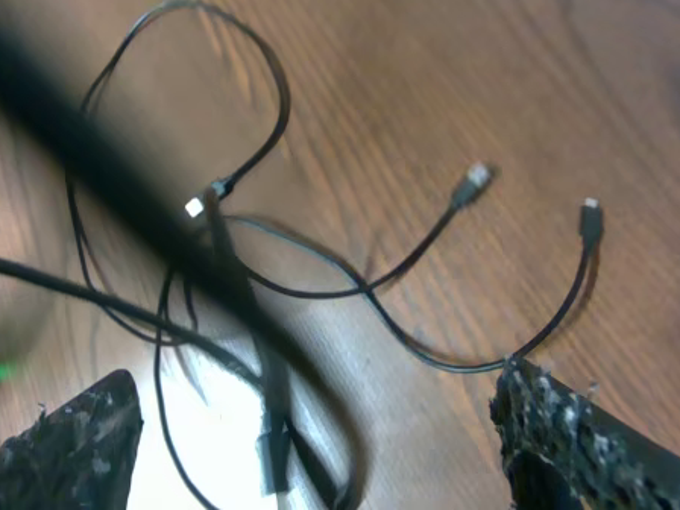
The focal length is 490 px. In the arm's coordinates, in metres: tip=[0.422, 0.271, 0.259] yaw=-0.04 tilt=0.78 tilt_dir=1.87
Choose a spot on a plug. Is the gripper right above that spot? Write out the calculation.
Plug: pixel (475, 181)
Where the gripper would land: (425, 394)
Offset right in the picture: about 0.046 m
Offset up in the picture: about 0.147 m
Picture right, in the arm's axes = (cos(yaw), sin(yaw)) = (cos(-0.04), sin(-0.04)) = (0.999, -0.040)
Picture up, in the arm's axes = (-sin(yaw), cos(yaw)) = (0.040, 0.999)
Move = offset right * picture right + offset up * picture up = 0.046 * (0.999, -0.040) + 0.147 * (0.040, 0.999) = (0.052, 0.145) m
New position = tip + move = (0.422, 0.271) + (0.052, 0.145) = (0.474, 0.416) m
Length of the move = sqrt(0.052^2 + 0.145^2) = 0.154 m
Lined up (within 0.02 m)? 0.154 >= 0.02, so no
